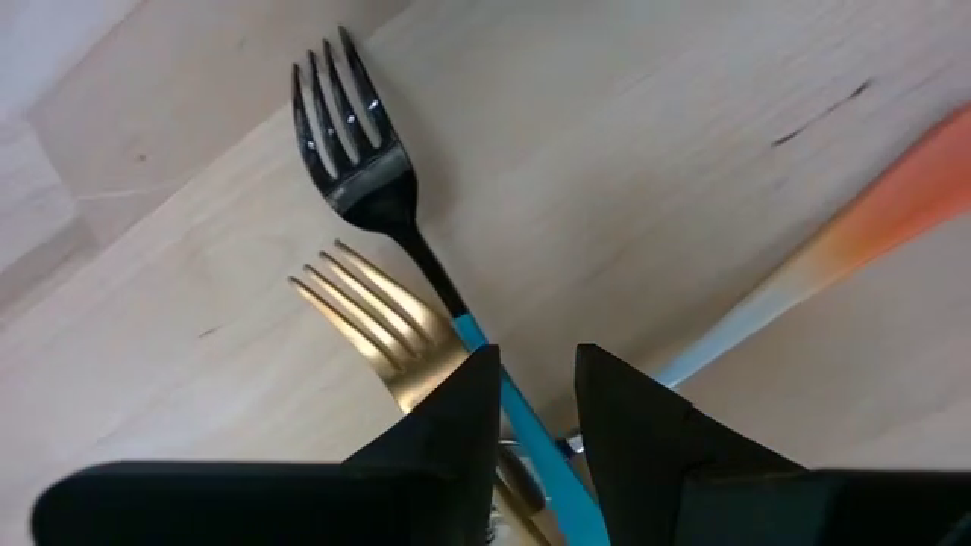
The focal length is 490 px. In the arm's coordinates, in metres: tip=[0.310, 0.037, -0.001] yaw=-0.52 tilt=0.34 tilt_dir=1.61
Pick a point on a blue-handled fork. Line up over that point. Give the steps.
Blue-handled fork: at (369, 188)
Where the gripper would land: (539, 354)
Error right in the image ≈ -0.039 m
Error up in the image ≈ 0.040 m
Image right, in the arm's axes = (cos(yaw), sin(yaw)) = (cos(-0.52), sin(-0.52)) = (0.868, -0.497)
Image up, in the arm's axes = (-sin(yaw), cos(yaw)) = (0.497, 0.868)
Move = error right · image right + error up · image up = -0.039 · (0.868, -0.497) + 0.040 · (0.497, 0.868) = (-0.014, 0.054) m
New position = tip + move = (0.310, 0.037) + (-0.014, 0.054) = (0.296, 0.091) m
Length of the move = √((-0.014)² + 0.054²) = 0.056 m
Lined up to begin with (within 0.02 m)? 0.056 ≥ 0.02, so no
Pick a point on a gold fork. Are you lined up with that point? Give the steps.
Gold fork: at (402, 335)
Where the gripper would land: (539, 354)
Error right in the image ≈ -0.033 m
Error up in the image ≈ 0.004 m
Image right, in the arm's axes = (cos(yaw), sin(yaw)) = (cos(-0.52), sin(-0.52)) = (0.868, -0.497)
Image up, in the arm's axes = (-sin(yaw), cos(yaw)) = (0.497, 0.868)
Move = error right · image right + error up · image up = -0.033 · (0.868, -0.497) + 0.004 · (0.497, 0.868) = (-0.027, 0.020) m
New position = tip + move = (0.310, 0.037) + (-0.027, 0.020) = (0.283, 0.057) m
Length of the move = √((-0.027)² + 0.020²) = 0.034 m
Lined up (within 0.02 m)? 0.034 ≥ 0.02, so no
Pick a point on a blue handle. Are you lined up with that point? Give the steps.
Blue handle: at (574, 507)
Where the gripper would land: (539, 354)
Error right in the image ≈ 0.009 m
Error up in the image ≈ -0.035 m
Image right, in the arm's axes = (cos(yaw), sin(yaw)) = (cos(-0.52), sin(-0.52)) = (0.868, -0.497)
Image up, in the arm's axes = (-sin(yaw), cos(yaw)) = (0.497, 0.868)
Move = error right · image right + error up · image up = 0.009 · (0.868, -0.497) + (-0.035) · (0.497, 0.868) = (-0.010, -0.035) m
New position = tip + move = (0.310, 0.037) + (-0.010, -0.035) = (0.300, 0.002) m
Length of the move = √((-0.010)² + (-0.035)²) = 0.036 m
Lined up (within 0.02 m)? 0.036 ≥ 0.02, so no
